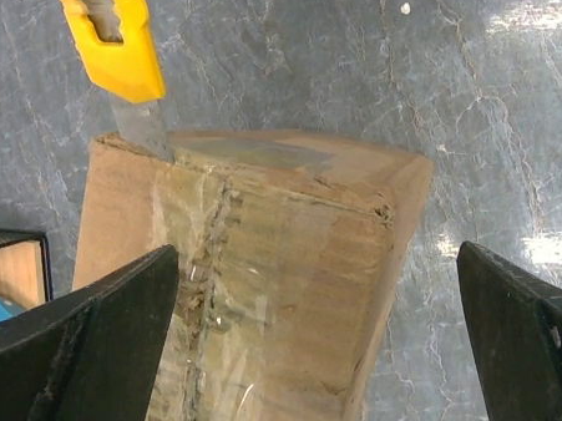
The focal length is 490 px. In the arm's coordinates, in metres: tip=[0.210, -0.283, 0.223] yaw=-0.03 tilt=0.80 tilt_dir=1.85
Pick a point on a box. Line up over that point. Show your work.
Box: pixel (288, 226)
Where the gripper would land: (317, 254)
Offset right in the picture ≈ -0.005 m
Offset up in the picture ≈ 0.011 m
Picture right, in the arm's axes = (cos(yaw), sin(yaw)) = (cos(-0.03), sin(-0.03)) = (1.000, -0.030)
Picture up, in the arm's axes = (-sin(yaw), cos(yaw)) = (0.030, 1.000)
Move = offset right × picture right + offset up × picture up = -0.005 × (1.000, -0.030) + 0.011 × (0.030, 1.000) = (-0.005, 0.011) m
Goal = tip + move = (0.210, -0.283) + (-0.005, 0.011) = (0.205, -0.272) m
Distance to move = √((-0.005)² + 0.011²) = 0.012 m
Lined up to begin with (within 0.02 m)? 0.012 < 0.02, so yes
